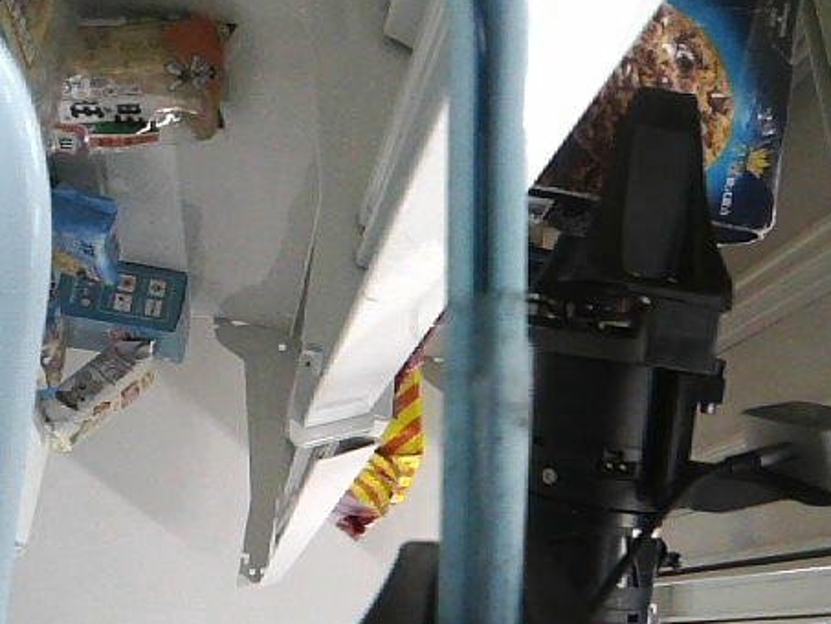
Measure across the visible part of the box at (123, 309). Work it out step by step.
Physical size ≈ 10.1 cm
Edge pixels: (119, 340), (130, 262)
Apparent size = sqrt((130 - 119)^2 + (340 - 262)^2) = 79 px
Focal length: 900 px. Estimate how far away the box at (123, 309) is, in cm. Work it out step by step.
Depth = focal length * physical size / apparent size = 900 * 10.1 / 79 = 115.1 cm
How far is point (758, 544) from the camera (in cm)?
59.5
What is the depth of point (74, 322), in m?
1.098
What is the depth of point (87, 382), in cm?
111.9
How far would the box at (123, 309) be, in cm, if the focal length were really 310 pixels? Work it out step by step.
Depth = focal length * physical size / apparent size = 310 * 10.1 / 79 = 39.6 cm
